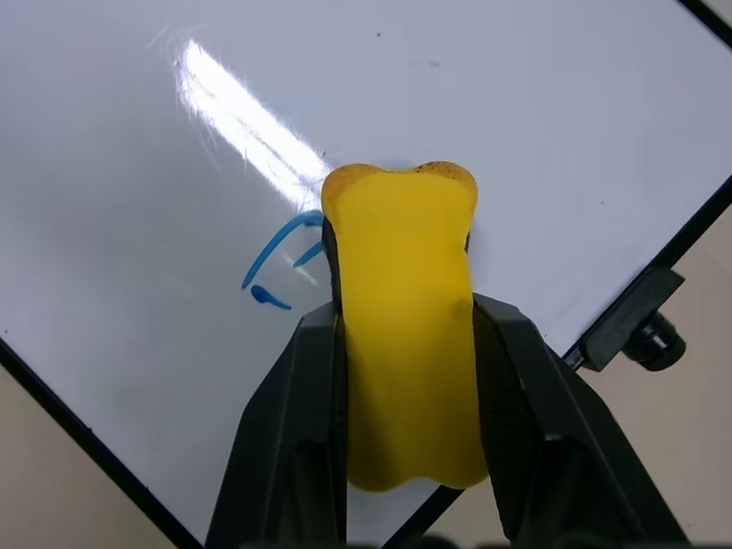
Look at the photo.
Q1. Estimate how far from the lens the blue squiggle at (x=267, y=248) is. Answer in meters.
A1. 0.118 m.

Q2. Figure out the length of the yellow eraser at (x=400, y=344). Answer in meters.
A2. 0.064 m.

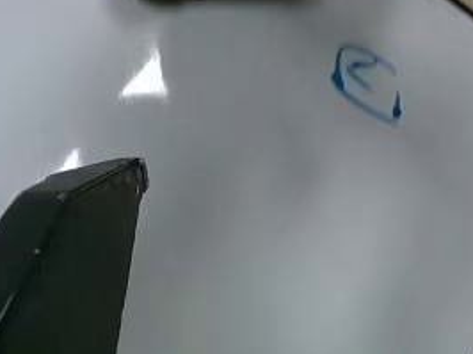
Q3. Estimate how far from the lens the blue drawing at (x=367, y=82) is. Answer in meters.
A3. 0.245 m.

